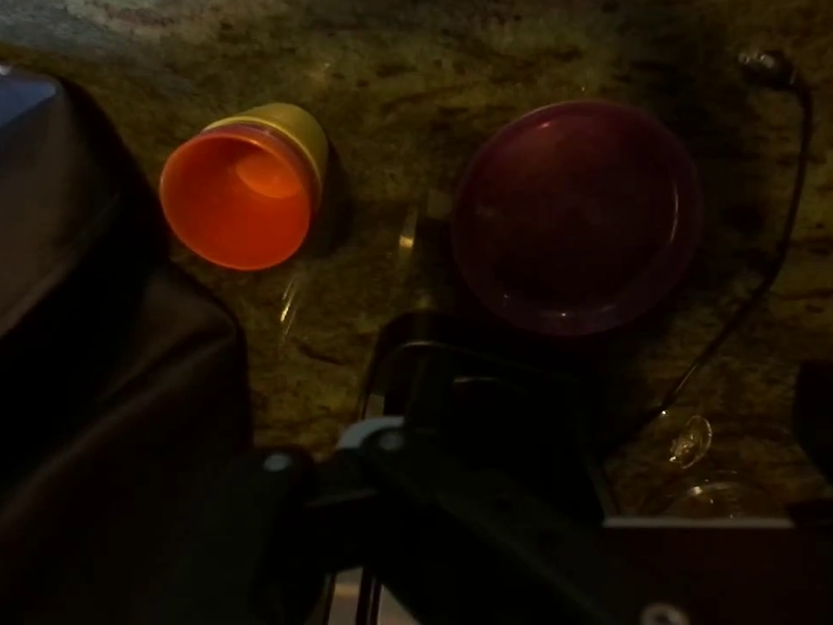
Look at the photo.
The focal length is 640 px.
### Would you mind estimating how wide the purple plate is?
[A] 29.9 cm [B] 19.0 cm
[B] 19.0 cm

### How far is the purple plate from me, looking through this camera?
[A] 86.4 cm [B] 269.3 cm [C] 152.5 cm [D] 48.9 cm
[D] 48.9 cm

